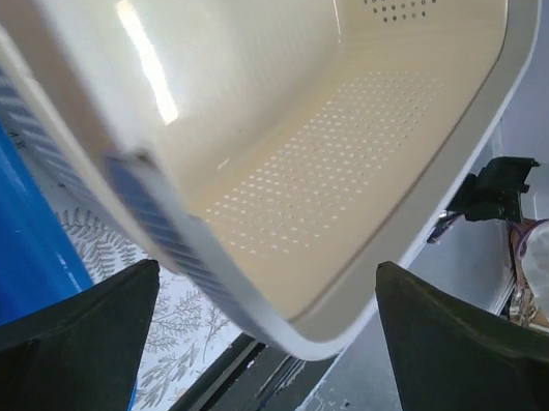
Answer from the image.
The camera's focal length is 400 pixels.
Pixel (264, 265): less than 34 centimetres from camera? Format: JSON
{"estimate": true}
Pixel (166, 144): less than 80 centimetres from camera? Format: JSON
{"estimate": true}
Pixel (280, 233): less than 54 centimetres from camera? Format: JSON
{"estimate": true}
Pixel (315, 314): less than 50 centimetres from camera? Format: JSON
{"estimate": true}
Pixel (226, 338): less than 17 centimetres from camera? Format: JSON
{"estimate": false}
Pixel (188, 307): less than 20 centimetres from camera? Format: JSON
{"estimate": false}
